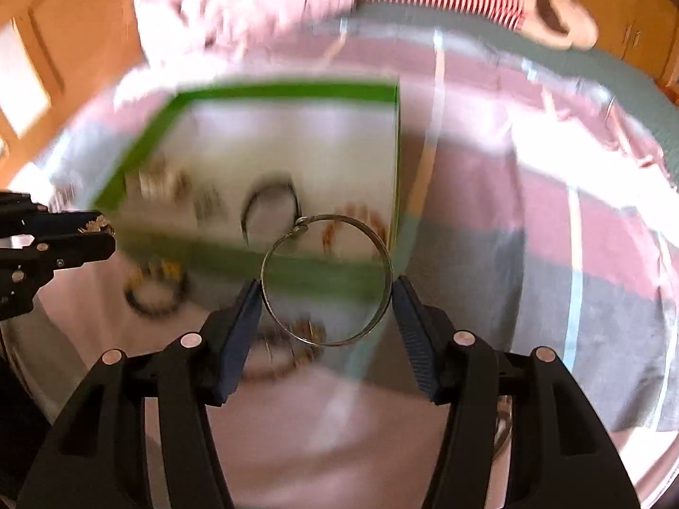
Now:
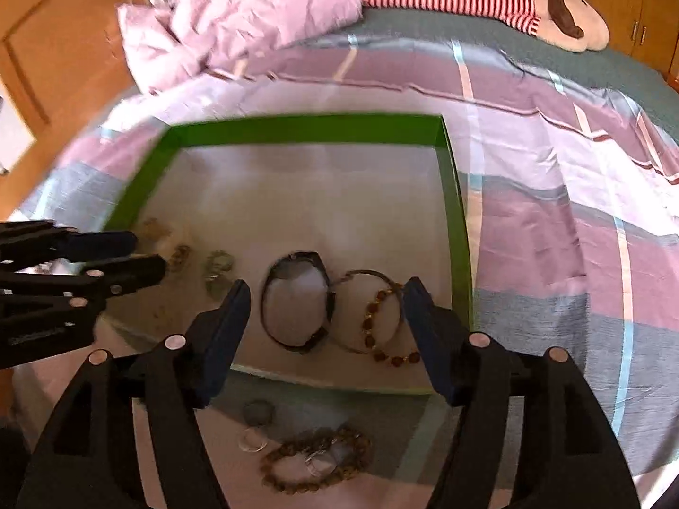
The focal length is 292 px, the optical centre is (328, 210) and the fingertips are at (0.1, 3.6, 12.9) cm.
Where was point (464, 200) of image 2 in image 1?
[417, 152]
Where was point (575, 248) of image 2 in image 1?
[518, 198]
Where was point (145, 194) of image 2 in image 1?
[151, 147]
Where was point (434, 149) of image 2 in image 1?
[393, 112]
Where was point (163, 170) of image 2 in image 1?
[167, 128]
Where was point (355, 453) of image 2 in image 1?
[309, 346]
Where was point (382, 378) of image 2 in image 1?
[335, 273]
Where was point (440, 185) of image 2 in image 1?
[398, 139]
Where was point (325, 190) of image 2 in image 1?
[304, 143]
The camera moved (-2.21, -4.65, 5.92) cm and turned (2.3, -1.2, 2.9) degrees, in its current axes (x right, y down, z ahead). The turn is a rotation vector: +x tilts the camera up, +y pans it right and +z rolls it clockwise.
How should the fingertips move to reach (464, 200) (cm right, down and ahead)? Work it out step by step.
Same point in image 1: (417, 152)
Lens distortion: too large to triangulate
Estimated depth ≈ 25.4 cm
Right of the camera ≈ 12.7 cm
Down from the camera ≈ -0.9 cm
From the fingertips = (right, down, depth) − fingertips = (12.7, -0.9, 25.4) − (0.1, 3.6, 12.9) = (12.6, -4.5, 12.5) cm
Is that point where the fingertips would close? no
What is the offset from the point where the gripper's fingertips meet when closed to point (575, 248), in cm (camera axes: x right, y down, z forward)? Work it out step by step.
Same point in image 1: (518, 198)
Lens distortion: too large to triangulate
Estimated depth ≈ 18.3 cm
Right of the camera ≈ 21.2 cm
Down from the camera ≈ 3.3 cm
From the fingertips = (right, down, depth) − fingertips = (21.2, 3.3, 18.3) − (0.1, 3.6, 12.9) = (21.1, -0.3, 5.4) cm
Is that point where the fingertips would close? no
